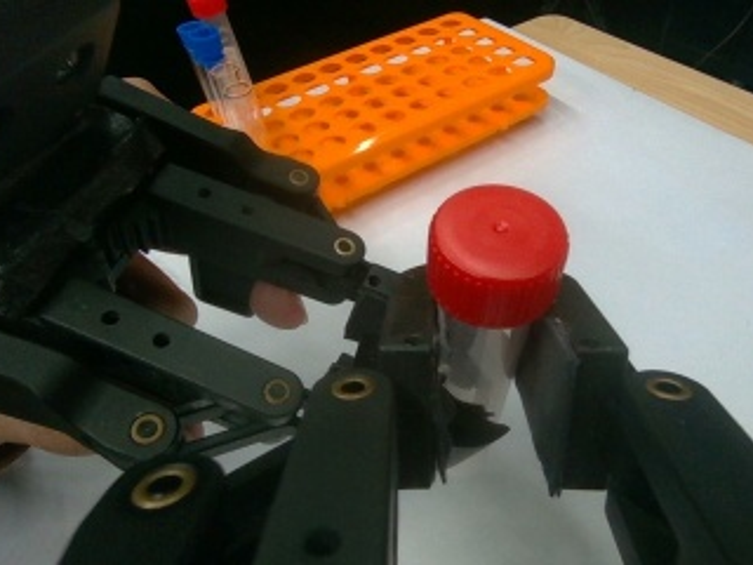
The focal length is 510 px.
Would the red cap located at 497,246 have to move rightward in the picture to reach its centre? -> No
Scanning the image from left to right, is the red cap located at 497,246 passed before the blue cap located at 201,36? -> No
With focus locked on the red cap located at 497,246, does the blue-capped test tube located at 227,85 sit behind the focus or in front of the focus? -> Behind the focus
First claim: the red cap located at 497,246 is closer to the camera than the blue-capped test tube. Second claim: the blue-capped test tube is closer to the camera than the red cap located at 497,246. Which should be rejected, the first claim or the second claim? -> The second claim
